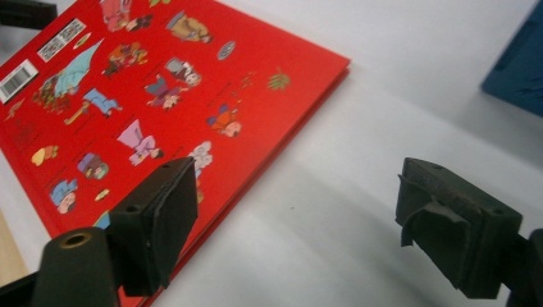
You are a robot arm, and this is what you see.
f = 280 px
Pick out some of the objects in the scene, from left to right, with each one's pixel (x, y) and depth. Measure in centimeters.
red hardcover book: [112, 91]; 18.6 cm
blue box: [516, 78]; 11.5 cm

